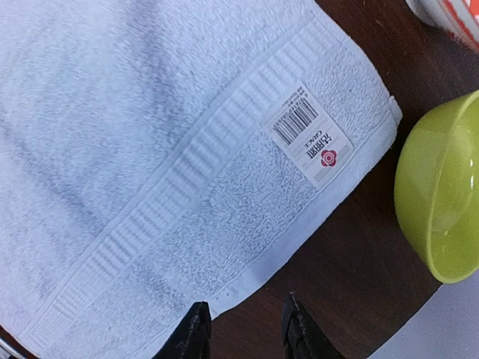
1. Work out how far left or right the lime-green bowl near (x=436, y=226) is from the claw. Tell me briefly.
Close to 5.1 inches to the right.
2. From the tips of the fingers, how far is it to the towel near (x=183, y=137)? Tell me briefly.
Around 3.2 inches, I'd say.
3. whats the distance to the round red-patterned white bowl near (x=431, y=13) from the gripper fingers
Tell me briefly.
roughly 7.0 inches
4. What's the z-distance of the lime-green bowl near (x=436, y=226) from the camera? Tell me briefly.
The lime-green bowl near (x=436, y=226) sits about 5.4 inches away.
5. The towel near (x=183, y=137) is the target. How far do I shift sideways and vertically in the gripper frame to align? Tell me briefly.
It's 1.2 inches to the left and 2.3 inches up.
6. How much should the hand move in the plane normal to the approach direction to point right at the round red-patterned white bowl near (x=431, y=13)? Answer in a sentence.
Move the gripper 4.0 inches to the right and 5.3 inches up.
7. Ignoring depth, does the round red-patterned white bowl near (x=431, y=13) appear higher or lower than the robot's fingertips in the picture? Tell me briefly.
The round red-patterned white bowl near (x=431, y=13) is higher in the picture.
